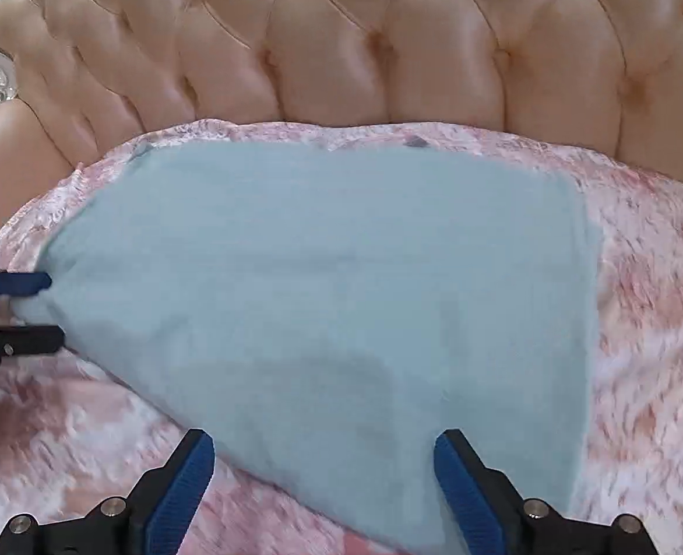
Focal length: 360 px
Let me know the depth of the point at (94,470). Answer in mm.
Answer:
130 mm.
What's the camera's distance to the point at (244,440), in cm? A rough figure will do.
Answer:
12 cm.
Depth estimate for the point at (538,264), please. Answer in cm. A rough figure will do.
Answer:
15 cm.
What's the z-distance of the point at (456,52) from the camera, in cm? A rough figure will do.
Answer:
28 cm.
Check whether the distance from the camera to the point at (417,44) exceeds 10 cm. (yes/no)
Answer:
Yes.
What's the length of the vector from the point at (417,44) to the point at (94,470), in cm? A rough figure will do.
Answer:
41 cm.
